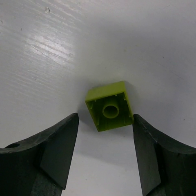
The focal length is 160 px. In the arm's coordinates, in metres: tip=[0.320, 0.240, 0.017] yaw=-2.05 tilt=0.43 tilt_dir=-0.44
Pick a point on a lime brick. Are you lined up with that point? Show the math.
Lime brick: pixel (109, 107)
Spot straight below the gripper: (104, 116)
Gap right in the picture ≈ 0.006 m
Gap up in the picture ≈ 0.015 m
Picture right, in the arm's axes = (cos(yaw), sin(yaw)) = (cos(-2.05), sin(-2.05)) = (-0.461, -0.887)
Picture up, in the arm's axes = (-sin(yaw), cos(yaw)) = (0.887, -0.461)
Move = gap right × picture right + gap up × picture up = 0.006 × (-0.461, -0.887) + 0.015 × (0.887, -0.461) = (0.011, -0.012) m
Target = tip + move = (0.320, 0.240) + (0.011, -0.012) = (0.331, 0.228) m
Distance to move = √(0.011² + (-0.012)²) = 0.016 m
Lined up (within 0.02 m)? 0.016 < 0.02, so yes
